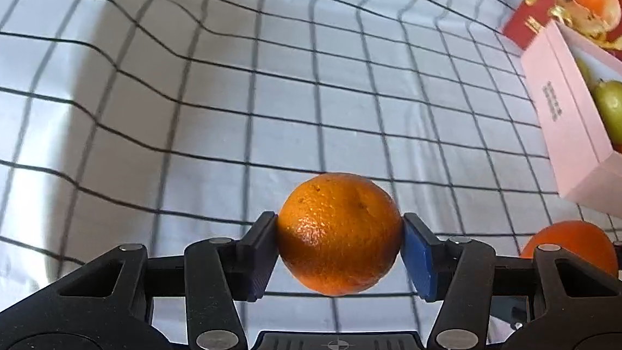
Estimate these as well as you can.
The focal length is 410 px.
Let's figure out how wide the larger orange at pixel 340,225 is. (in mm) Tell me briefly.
Probably around 39 millimetres.
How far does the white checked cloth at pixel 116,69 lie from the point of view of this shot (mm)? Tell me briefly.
Roughly 216 millimetres.
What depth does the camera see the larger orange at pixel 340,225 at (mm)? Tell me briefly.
Around 116 millimetres.
